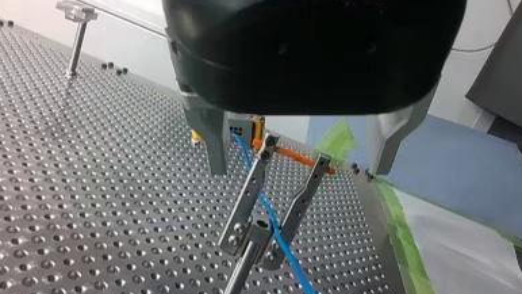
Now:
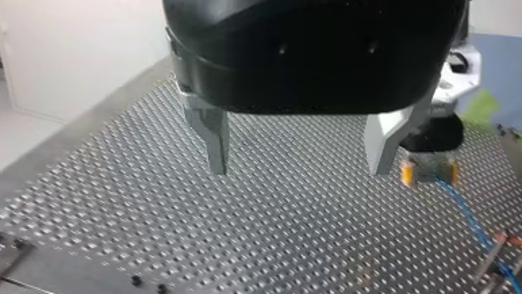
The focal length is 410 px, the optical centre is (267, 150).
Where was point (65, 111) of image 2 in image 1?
out of view
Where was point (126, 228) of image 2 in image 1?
out of view
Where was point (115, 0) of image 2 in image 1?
out of view
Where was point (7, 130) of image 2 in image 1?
out of view
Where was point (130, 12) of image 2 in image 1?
out of view
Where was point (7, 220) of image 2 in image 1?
out of view
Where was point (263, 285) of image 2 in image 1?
out of view
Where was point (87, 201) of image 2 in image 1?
out of view
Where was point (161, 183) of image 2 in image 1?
out of view
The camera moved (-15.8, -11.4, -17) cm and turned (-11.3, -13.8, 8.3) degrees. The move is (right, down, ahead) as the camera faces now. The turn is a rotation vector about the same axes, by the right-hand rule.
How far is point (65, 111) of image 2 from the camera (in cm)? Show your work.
Same point in image 1: out of view, so can't triangulate
Depth ≈ 186.3 cm
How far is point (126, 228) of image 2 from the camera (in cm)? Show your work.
Same point in image 1: out of view, so can't triangulate
Depth ≈ 51.1 cm
